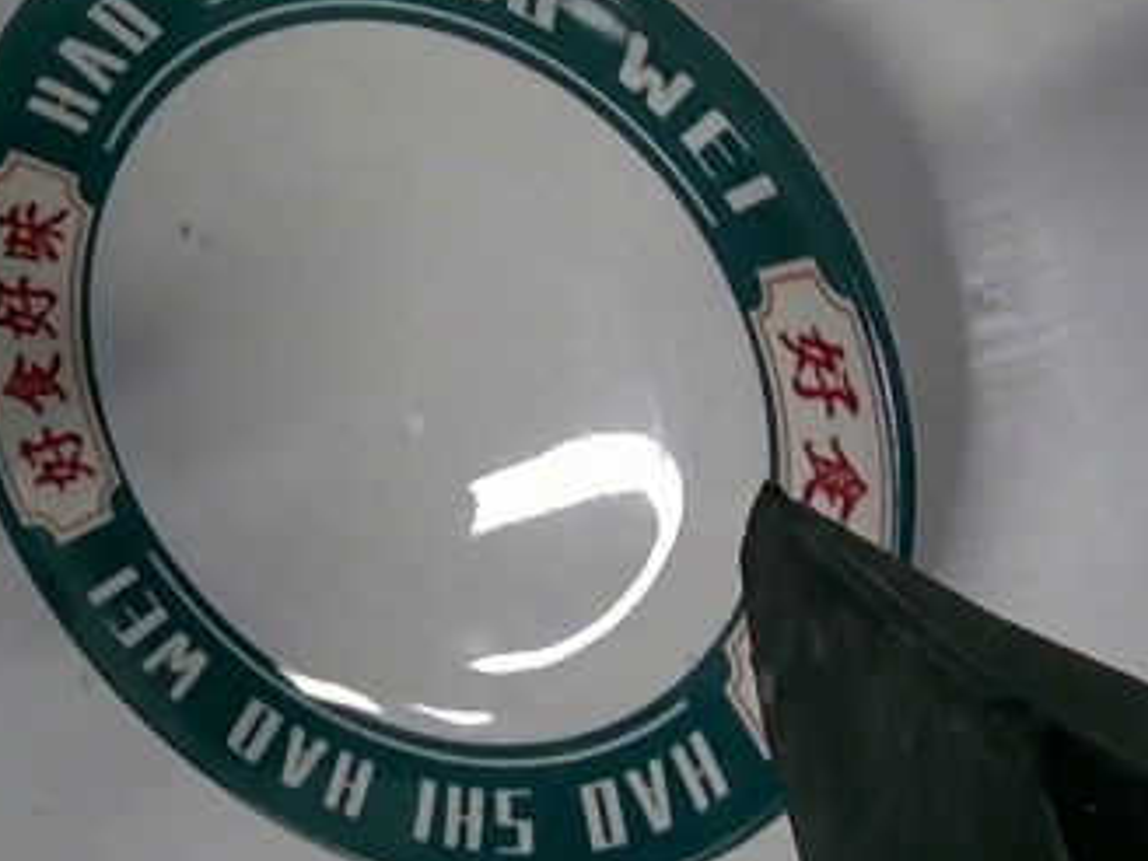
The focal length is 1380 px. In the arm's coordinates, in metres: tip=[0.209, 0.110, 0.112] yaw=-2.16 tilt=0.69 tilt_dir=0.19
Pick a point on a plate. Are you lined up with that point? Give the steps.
Plate: at (404, 295)
Going straight down, the gripper lands at: (681, 259)
Gap right in the image ≈ -0.054 m
Gap up in the image ≈ -0.017 m
Image right, in the arm's axes = (cos(yaw), sin(yaw)) = (cos(-2.16), sin(-2.16)) = (-0.556, -0.831)
Image up, in the arm's axes = (-sin(yaw), cos(yaw)) = (0.831, -0.556)
Move = gap right × image right + gap up × image up = -0.054 × (-0.556, -0.831) + (-0.017) × (0.831, -0.556) = (0.016, 0.054) m
New position = tip + move = (0.209, 0.110) + (0.016, 0.054) = (0.225, 0.164) m
Length of the move = √(0.016² + 0.054²) = 0.056 m
Lined up (within 0.02 m)? 0.056 ≥ 0.02, so no
